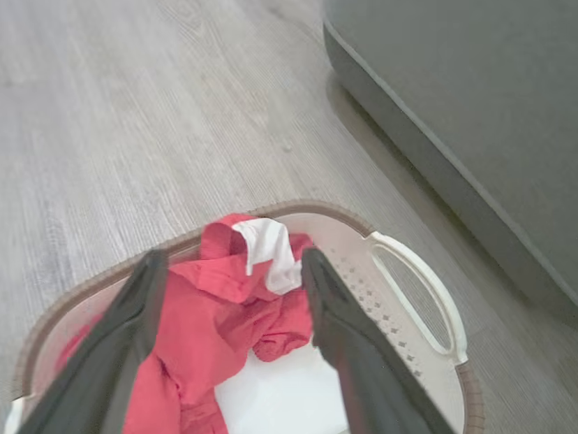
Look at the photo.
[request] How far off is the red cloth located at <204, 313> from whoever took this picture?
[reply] Close to 0.25 meters.
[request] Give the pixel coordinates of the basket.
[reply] <329, 210>
